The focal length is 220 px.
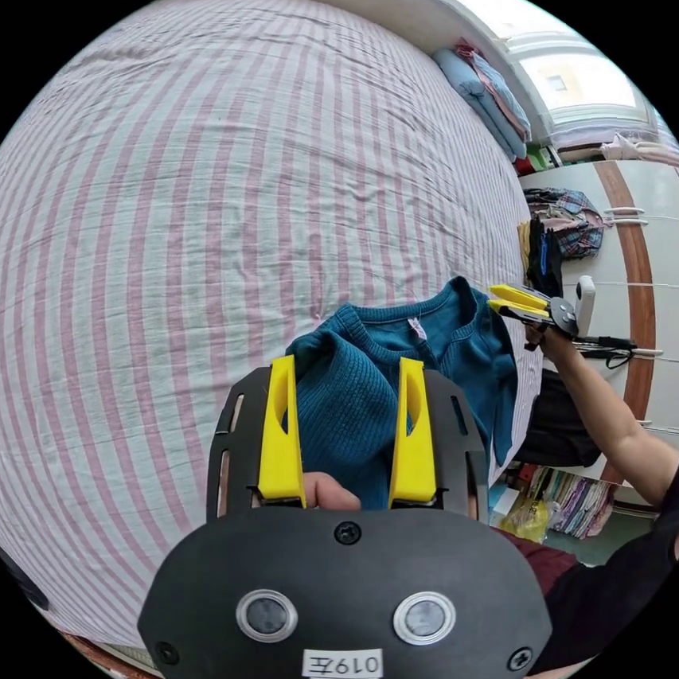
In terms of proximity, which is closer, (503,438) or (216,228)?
(216,228)

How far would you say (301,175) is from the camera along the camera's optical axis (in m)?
0.279

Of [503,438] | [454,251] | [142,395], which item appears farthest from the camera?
[503,438]

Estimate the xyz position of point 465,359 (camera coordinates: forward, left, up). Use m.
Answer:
(0.463, -0.286, -0.040)

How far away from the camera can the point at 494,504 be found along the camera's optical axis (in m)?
1.799

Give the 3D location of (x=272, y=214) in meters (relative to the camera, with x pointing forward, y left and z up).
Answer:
(0.262, 0.086, 0.164)

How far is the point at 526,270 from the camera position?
2.762 feet

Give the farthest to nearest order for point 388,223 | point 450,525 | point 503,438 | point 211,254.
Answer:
point 503,438 > point 388,223 > point 211,254 > point 450,525

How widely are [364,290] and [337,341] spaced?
0.441 feet

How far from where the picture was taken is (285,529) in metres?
0.043

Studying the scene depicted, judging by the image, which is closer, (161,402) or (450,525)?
(450,525)

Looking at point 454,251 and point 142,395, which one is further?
point 454,251

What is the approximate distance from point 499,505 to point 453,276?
2.939 metres

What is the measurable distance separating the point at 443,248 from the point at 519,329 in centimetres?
64.5

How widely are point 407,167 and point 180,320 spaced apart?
0.509m

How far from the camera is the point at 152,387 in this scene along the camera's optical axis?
0.187 m

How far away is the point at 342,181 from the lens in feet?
1.048

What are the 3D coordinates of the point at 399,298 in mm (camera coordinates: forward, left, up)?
(378, -103, 71)

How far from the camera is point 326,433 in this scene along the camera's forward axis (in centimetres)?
22.3

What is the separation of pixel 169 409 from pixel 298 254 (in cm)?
24.4

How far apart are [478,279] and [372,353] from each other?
45.6cm

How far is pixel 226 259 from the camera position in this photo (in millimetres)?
234

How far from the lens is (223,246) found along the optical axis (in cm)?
23.0
